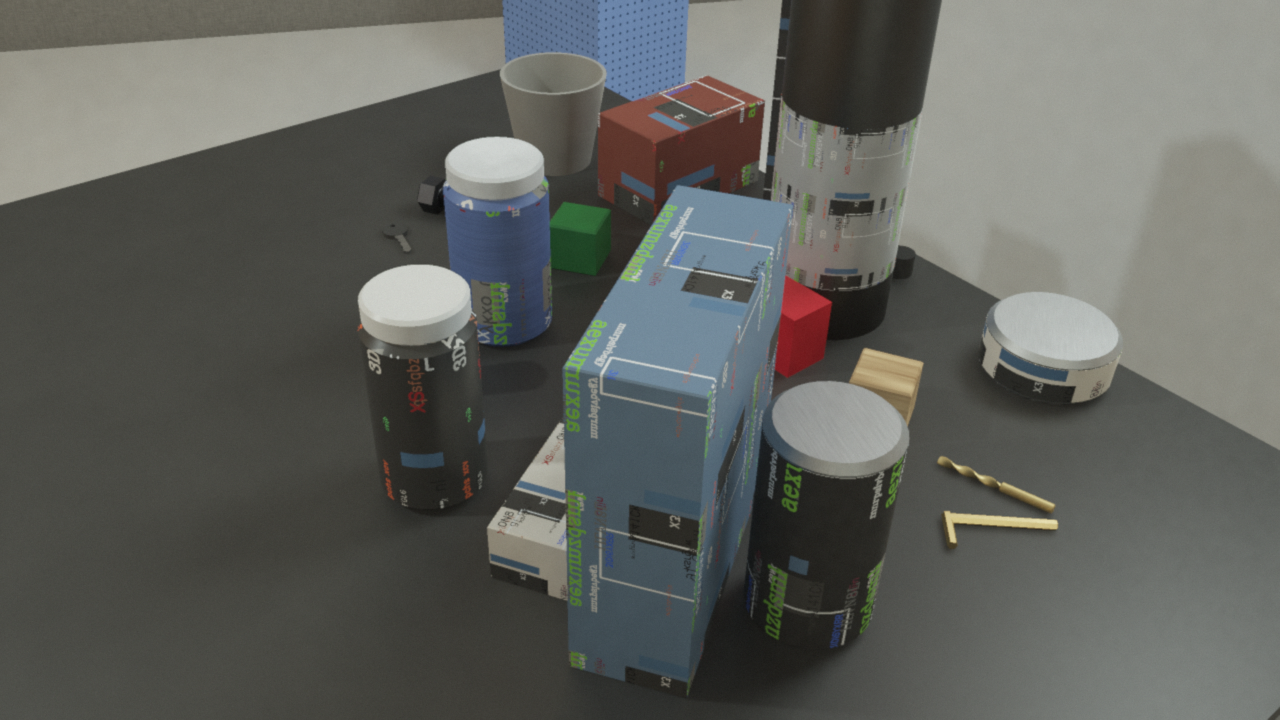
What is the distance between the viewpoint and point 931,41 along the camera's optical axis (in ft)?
2.23

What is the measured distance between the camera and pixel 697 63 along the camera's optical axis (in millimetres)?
2932

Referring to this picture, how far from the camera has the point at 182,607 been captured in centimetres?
58.1

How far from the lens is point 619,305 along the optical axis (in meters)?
0.48

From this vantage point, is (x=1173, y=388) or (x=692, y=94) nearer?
(x=692, y=94)

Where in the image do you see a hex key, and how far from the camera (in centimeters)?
[990,521], 63.8 centimeters

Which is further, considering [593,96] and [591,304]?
[593,96]

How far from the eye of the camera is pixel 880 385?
2.235 feet

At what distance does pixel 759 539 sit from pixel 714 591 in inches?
1.49

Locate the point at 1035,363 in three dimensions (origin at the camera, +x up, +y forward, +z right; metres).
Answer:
(-0.002, 0.714, 0.245)

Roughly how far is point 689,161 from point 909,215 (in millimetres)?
537

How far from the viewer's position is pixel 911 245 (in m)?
1.37

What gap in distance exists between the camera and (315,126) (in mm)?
1030

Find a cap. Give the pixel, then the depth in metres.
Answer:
[904,262], 0.837 metres

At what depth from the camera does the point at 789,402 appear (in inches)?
20.84

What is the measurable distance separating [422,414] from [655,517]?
168mm

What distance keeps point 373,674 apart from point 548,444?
152 mm

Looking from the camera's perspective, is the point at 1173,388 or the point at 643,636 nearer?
the point at 643,636

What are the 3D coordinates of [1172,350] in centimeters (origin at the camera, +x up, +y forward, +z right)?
(0.9, 114.2, 52.8)
